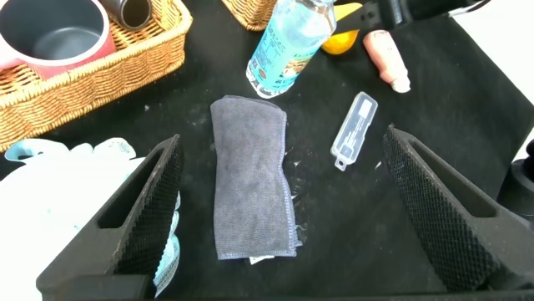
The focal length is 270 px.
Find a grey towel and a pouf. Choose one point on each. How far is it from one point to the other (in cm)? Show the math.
Grey towel: at (249, 181), depth ≈ 29.2 cm
Pouf: at (50, 167), depth ≈ 18.9 cm
Offset across the image ≈ 13.8 cm
Depth offset = 29.2 − 18.9 = 10.3 cm
Total distance = √(offset across the image² + depth offset²) = √(13.8² + 10.3²) = 17.2 cm
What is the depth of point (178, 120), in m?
0.32
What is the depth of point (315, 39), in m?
0.29
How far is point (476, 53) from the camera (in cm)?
60.9
